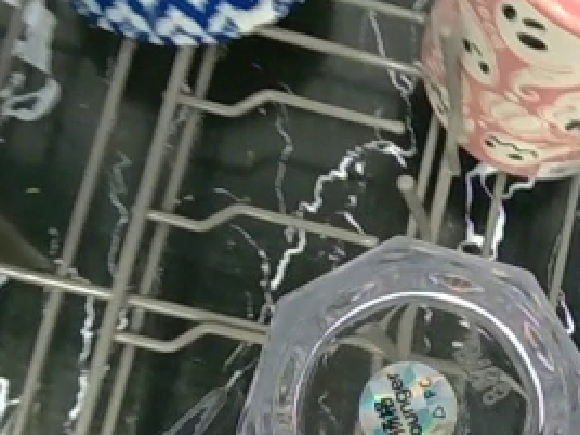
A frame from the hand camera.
The distance from the camera to point <423, 193> is 0.35 m.
In terms of distance to the camera, between point <338, 301> and point <262, 239> the larger belongs to point <262, 239>.
Looking through the camera, point <366, 221> is about 0.35 m away.
The range from the camera to point <48, 299> is 0.34 m.
Of point <247, 195> and point <275, 394>, the camera is farther from point <247, 195>.
